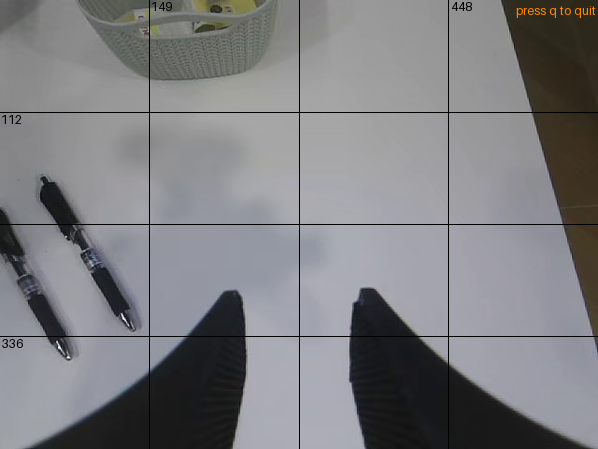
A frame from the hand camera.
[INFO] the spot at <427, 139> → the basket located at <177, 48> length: 222 mm.
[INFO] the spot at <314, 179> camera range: 393 mm.
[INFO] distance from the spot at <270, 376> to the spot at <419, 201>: 186 mm.
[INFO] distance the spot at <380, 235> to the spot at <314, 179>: 73 mm.
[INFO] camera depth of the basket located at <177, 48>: 352 mm.
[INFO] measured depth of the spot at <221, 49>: 363 mm.
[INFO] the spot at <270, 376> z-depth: 344 mm.
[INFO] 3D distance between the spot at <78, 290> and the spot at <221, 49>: 218 mm.
